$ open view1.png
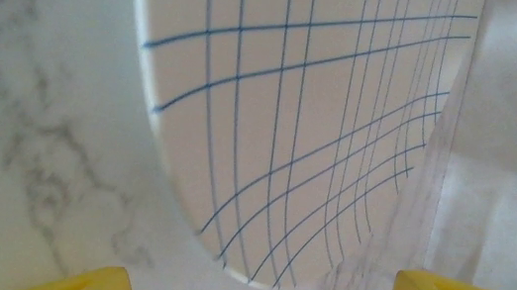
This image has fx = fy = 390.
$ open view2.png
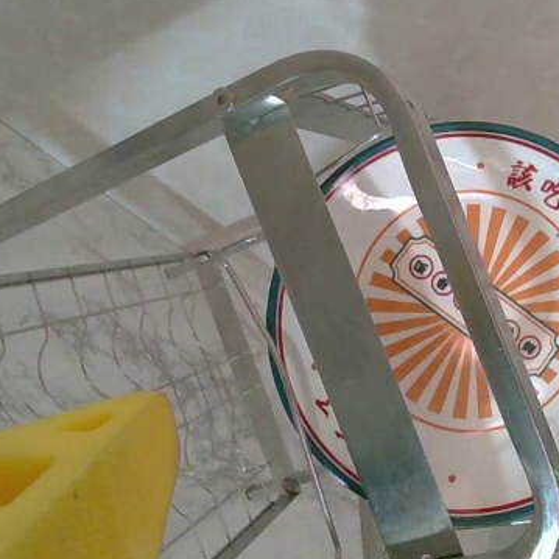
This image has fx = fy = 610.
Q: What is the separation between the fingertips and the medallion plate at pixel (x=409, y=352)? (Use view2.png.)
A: 189 mm
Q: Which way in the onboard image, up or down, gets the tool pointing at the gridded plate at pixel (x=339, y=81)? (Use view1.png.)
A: up
